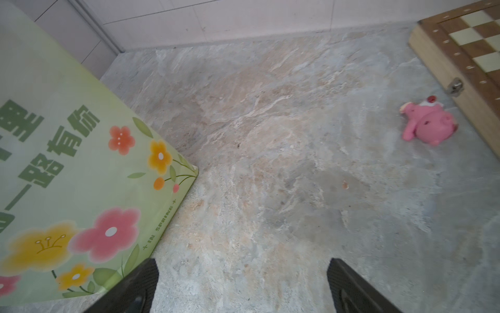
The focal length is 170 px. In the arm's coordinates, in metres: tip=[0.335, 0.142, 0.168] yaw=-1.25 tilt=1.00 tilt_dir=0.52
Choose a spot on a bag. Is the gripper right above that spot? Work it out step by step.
Bag: at (68, 162)
Spot straight below the gripper: (275, 271)
Gap right in the image ~ -0.154 m
Gap up in the image ~ 0.080 m
Image right, in the arm's axes = (cos(yaw), sin(yaw)) = (cos(-1.25), sin(-1.25)) = (0.315, -0.949)
Image up, in the arm's axes = (-sin(yaw), cos(yaw)) = (0.949, 0.315)
Move = gap right * image right + gap up * image up = -0.154 * (0.315, -0.949) + 0.080 * (0.949, 0.315) = (0.027, 0.171) m
New position = tip + move = (0.335, 0.142) + (0.027, 0.171) = (0.362, 0.313) m
Length of the move = sqrt(0.027**2 + 0.171**2) = 0.173 m
Lined up (within 0.02 m)? 0.173 >= 0.02, so no
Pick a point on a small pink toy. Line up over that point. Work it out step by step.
Small pink toy: at (430, 124)
Spot straight below the gripper: (275, 271)
Gap right in the image ~ 0.202 m
Gap up in the image ~ 0.142 m
Image right, in the arm's axes = (cos(yaw), sin(yaw)) = (cos(-1.25), sin(-1.25)) = (0.315, -0.949)
Image up, in the arm's axes = (-sin(yaw), cos(yaw)) = (0.949, 0.315)
Move = gap right * image right + gap up * image up = 0.202 * (0.315, -0.949) + 0.142 * (0.949, 0.315) = (0.198, -0.147) m
New position = tip + move = (0.335, 0.142) + (0.198, -0.147) = (0.533, -0.005) m
Length of the move = sqrt(0.198**2 + (-0.147)**2) = 0.247 m
Lined up to begin with (within 0.02 m)? 0.247 >= 0.02, so no
